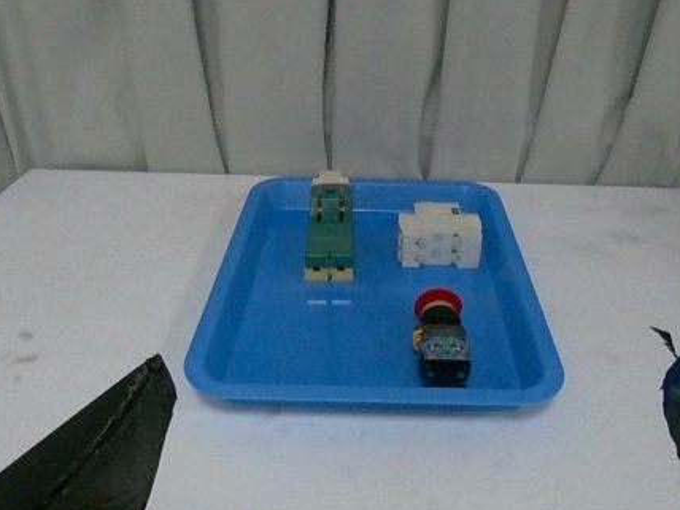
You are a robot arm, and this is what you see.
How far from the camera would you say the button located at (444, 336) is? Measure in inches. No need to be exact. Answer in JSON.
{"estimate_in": 18}

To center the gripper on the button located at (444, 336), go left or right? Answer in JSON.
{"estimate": "right"}

